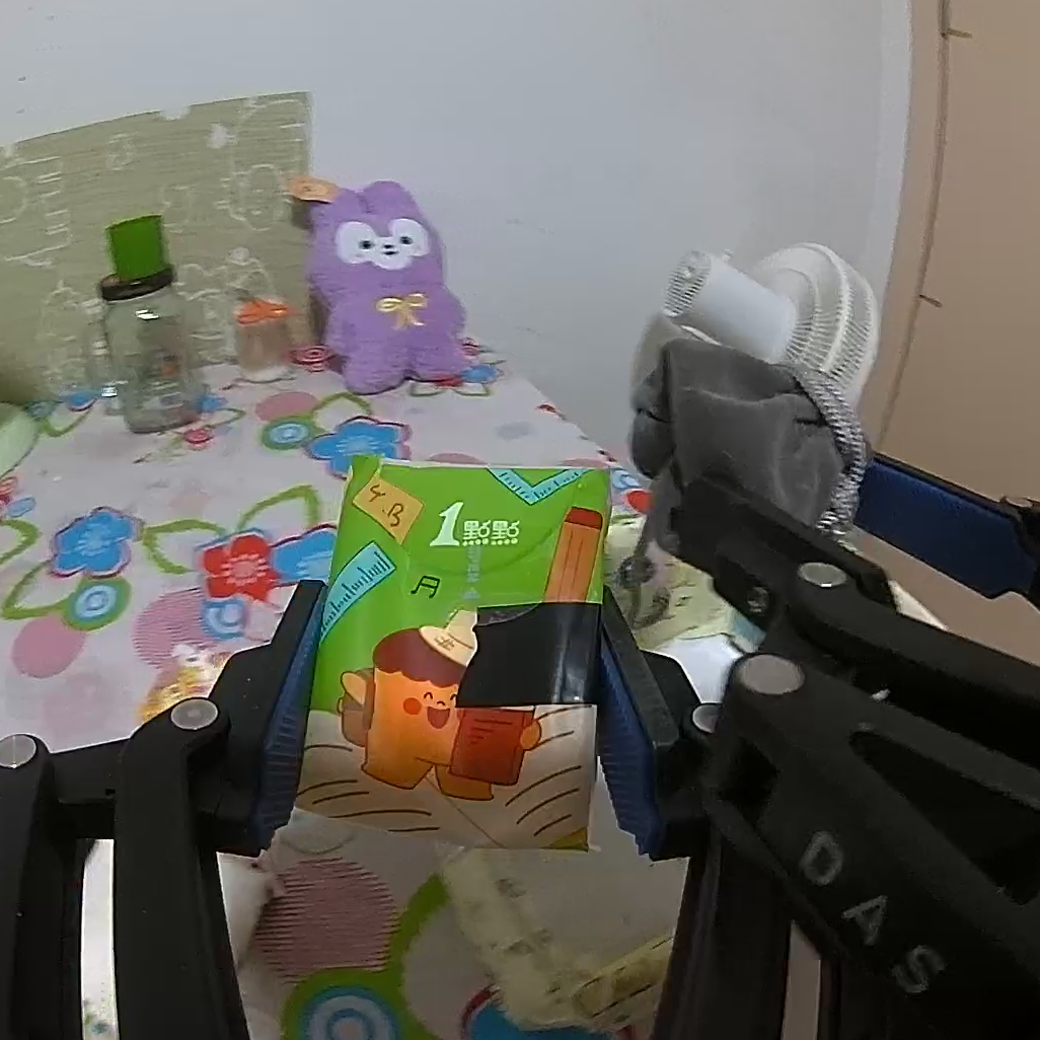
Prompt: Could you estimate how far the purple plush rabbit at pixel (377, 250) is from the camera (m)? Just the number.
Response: 0.572

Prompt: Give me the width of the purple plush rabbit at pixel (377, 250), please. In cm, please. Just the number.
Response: 11.8

